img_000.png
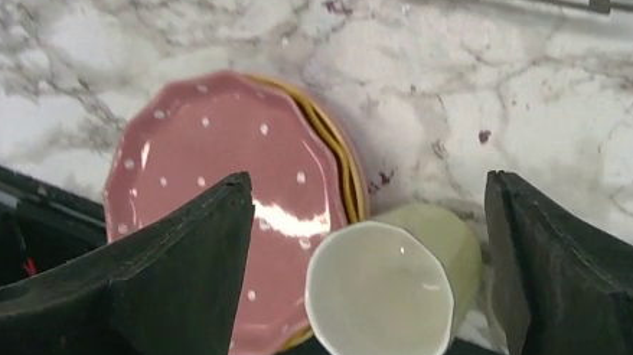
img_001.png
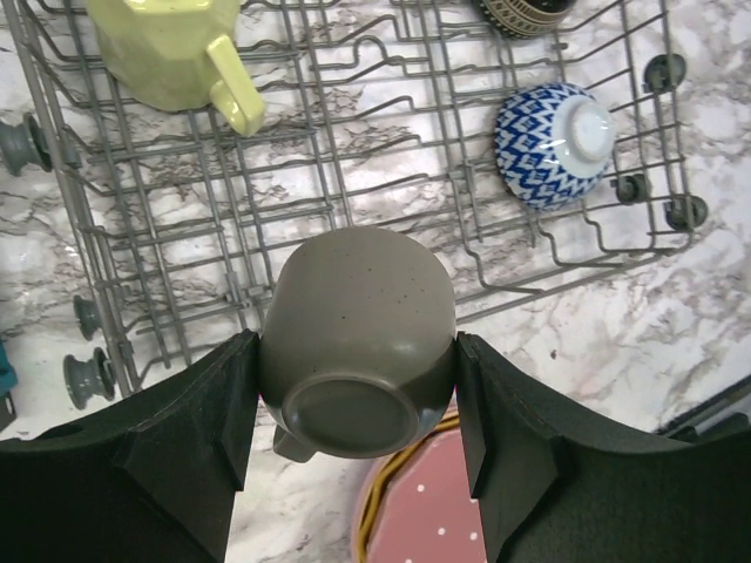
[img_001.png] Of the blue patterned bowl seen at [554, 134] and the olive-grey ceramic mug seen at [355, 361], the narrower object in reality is the olive-grey ceramic mug.
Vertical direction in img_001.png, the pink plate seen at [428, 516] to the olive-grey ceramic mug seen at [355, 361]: up.
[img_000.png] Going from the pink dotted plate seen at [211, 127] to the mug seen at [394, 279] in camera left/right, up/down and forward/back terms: 0.13m right, 0.09m down and 0.06m back.
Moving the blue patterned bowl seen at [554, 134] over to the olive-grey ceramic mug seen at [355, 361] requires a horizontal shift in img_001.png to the left.
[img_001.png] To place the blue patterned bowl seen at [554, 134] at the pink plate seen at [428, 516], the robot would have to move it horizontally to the left in the image.
